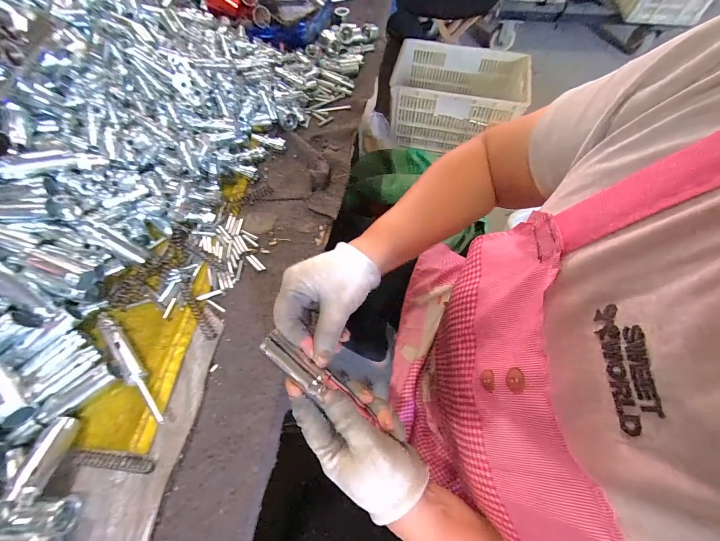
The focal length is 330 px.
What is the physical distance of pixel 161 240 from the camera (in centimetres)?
43.5

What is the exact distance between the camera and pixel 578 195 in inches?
9.05

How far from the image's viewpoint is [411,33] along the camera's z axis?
55.33 inches

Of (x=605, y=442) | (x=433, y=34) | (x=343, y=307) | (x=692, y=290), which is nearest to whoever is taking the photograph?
(x=692, y=290)

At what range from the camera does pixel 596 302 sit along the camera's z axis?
0.201 m

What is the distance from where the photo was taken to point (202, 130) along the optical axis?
1.533 ft

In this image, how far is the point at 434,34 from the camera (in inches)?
56.80

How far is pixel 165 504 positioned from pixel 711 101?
485 mm

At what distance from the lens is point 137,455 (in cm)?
30.7

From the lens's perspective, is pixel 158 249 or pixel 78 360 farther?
pixel 158 249

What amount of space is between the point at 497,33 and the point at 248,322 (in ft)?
6.215

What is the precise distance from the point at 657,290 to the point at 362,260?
20.0 cm

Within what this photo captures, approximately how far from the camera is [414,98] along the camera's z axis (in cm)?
115.1

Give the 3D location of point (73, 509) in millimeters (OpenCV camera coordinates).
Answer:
(-253, 211, 288)

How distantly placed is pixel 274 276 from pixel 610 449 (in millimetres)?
343

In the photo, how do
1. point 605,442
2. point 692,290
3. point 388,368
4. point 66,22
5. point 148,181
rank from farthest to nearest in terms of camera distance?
1. point 388,368
2. point 66,22
3. point 148,181
4. point 605,442
5. point 692,290

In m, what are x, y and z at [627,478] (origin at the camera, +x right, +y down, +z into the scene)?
(0.140, 0.109, 0.171)

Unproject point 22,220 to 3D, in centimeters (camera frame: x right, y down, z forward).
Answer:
(-38.6, -5.7, 37.3)

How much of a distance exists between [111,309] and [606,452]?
47.8cm

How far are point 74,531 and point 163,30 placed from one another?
658 mm

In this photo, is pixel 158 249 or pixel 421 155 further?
pixel 421 155

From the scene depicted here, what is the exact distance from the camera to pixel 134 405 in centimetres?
33.0

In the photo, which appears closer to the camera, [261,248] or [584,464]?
[584,464]
